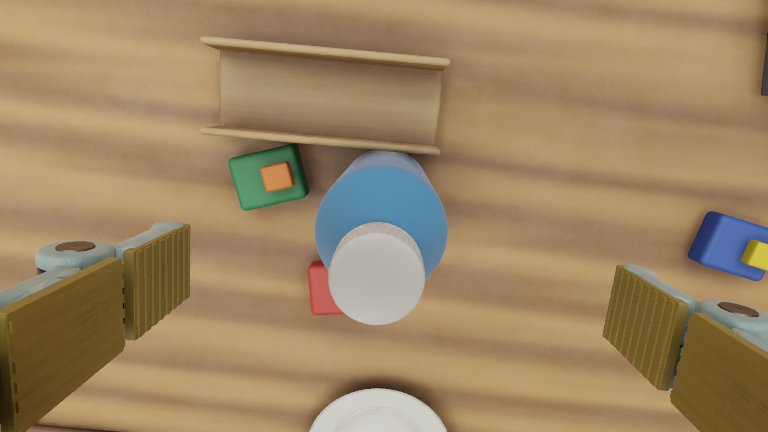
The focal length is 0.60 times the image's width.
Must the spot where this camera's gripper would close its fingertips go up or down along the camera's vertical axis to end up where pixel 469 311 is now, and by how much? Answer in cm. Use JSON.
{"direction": "down", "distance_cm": 5.0}

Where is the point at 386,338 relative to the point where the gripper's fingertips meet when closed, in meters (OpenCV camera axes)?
(-0.005, 0.073, 0.185)

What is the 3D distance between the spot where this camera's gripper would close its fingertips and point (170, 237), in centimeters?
9.2

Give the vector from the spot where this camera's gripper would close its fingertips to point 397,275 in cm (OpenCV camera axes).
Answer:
(-0.2, -0.6, -3.7)

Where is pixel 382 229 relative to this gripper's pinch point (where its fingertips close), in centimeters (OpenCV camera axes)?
(-0.7, -2.2, -3.2)

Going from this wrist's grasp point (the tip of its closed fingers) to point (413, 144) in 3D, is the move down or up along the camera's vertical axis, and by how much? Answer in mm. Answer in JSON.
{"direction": "up", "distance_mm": 77}

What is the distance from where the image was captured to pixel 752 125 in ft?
1.125

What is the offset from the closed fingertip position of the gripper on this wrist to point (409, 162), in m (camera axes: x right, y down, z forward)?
(0.009, -0.059, 0.080)

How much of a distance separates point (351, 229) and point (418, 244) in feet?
0.095

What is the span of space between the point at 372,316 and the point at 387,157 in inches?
4.88

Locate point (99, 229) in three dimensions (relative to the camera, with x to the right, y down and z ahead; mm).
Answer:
(-223, 11, 368)

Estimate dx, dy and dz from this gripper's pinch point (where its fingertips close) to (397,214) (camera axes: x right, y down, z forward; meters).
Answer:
(-0.001, -0.028, -0.002)

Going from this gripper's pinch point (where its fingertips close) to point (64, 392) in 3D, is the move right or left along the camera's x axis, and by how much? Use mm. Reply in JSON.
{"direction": "left", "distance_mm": 92}

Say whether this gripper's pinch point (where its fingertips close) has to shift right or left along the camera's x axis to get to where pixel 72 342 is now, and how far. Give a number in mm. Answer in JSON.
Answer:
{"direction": "left", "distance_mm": 91}

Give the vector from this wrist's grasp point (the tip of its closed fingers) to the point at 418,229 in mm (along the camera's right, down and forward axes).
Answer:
(8, -21, 2)

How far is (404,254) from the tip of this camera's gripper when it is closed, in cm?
4.1

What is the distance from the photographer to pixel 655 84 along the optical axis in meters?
0.338

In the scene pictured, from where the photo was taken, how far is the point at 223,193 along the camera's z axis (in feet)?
1.182

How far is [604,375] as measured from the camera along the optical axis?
1.267 feet

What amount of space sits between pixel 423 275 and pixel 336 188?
76 millimetres
